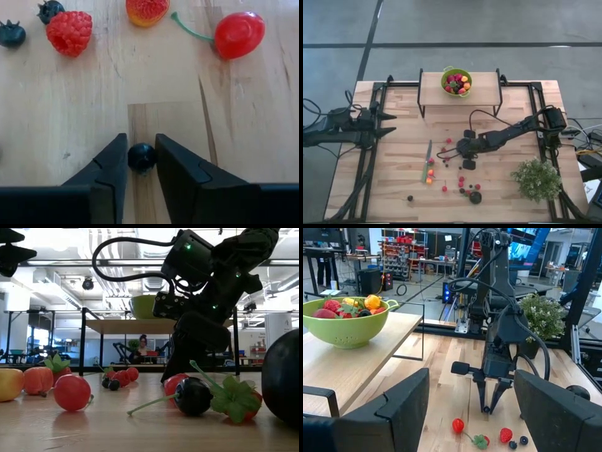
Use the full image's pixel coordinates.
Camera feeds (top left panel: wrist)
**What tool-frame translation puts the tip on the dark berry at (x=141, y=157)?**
left 0.003m, down 0.001m, back 0.010m

